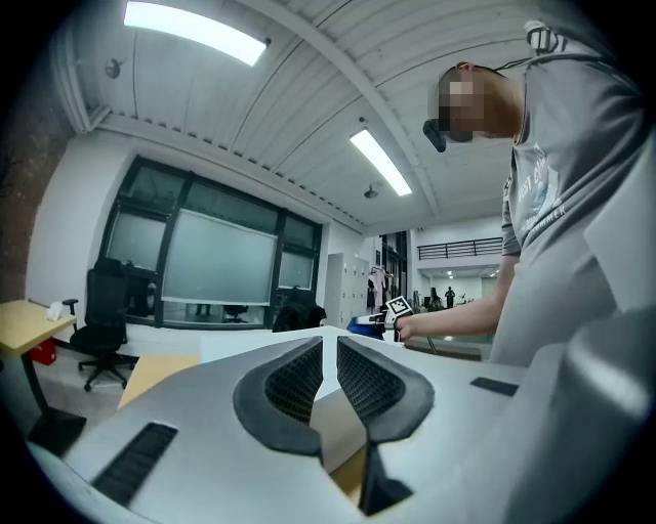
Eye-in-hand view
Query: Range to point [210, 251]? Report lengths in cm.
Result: Maybe 199.5cm.
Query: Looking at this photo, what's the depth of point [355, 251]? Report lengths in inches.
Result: 153.3in or so.
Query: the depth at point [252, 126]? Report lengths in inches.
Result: It's 55.0in away.
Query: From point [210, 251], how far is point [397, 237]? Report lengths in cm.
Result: That's roughly 574.3cm.
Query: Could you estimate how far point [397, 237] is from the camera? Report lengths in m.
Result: 5.629m from the camera.
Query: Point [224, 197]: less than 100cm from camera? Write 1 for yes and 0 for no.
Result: 0
